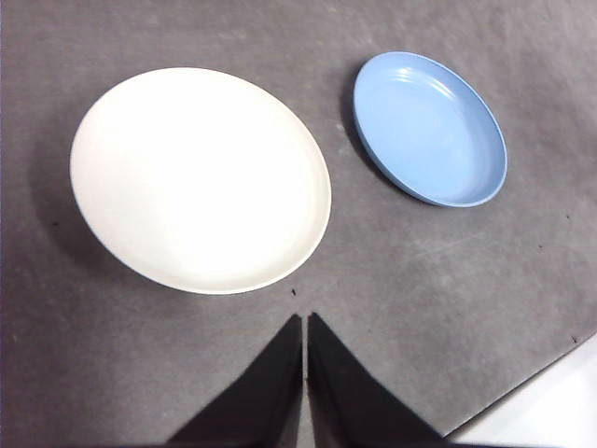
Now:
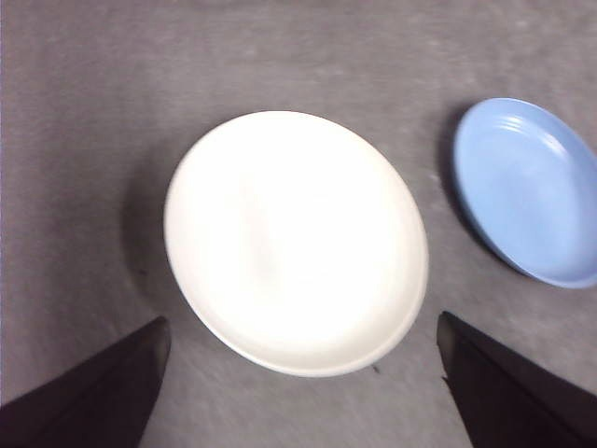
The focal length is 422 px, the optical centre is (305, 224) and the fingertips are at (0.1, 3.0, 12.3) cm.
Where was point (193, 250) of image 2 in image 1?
[104, 197]
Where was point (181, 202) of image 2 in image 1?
[88, 150]
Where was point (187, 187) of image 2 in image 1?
[93, 136]
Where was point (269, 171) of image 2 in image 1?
[178, 124]
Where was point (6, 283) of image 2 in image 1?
out of view
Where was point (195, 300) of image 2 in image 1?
[107, 239]
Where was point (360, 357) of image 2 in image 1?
[273, 276]
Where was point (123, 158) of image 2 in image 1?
[28, 121]
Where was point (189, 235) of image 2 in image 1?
[99, 184]
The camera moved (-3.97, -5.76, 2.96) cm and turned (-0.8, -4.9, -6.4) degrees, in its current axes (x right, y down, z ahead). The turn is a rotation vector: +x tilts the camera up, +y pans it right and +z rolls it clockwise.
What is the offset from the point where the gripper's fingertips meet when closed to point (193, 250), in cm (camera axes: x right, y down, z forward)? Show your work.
Match in image 1: (104, 197)
Lens distortion: small
Corrected for the turn = (104, 197) rotated by (0.8, 4.9, 6.4) degrees = (151, 173)
Disparity in y = 173 − 250 = -77 px
Pixels from centre = 173 − 224 = -51 px
Depth = (focal length × move down − pixels from centre × move ahead) ÷ disparity = (422 × (-5.76) − (-51) × 2.96) ÷ (-77) = (-2430.72 − (-150.96)) ÷ (-77) = -2279.76 ÷ (-77) = 29.6 cm
Right of the camera = (x − centre x) × depth ÷ focal length = (193 − 305) × 29.6 ÷ 422 = -7.9 cm
Down from the camera = (y − centre y) × depth ÷ focal length = (250 − 224) × 29.6 ÷ 422 = 1.8 cm
From the fingertips = (right, down, depth) − fingertips = (-7.9, 1.8, 29.6) − (0.1, 3.0, 12.3) = (-8.0, -1.2, 17.3) cm
Would the fingertips close on that exact spot? no
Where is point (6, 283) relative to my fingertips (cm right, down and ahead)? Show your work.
Match in image 1: out of view, so can't triangulate
Depth ≈ 26.0 cm
Right of the camera = (x − centre x) × depth ÷ focal length = (6 − 305) × 26.0 ÷ 422 = -18.4 cm
Down from the camera = (y − centre y) × depth ÷ focal length = (283 − 224) × 26.0 ÷ 422 = 3.6 cm
From the fingertips = (right, down, depth) − fingertips = (-18.4, 3.6, 26.0) − (0.1, 3.0, 12.3) = (-18.5, 0.6, 13.7) cm
Would the fingertips close on that exact spot? no
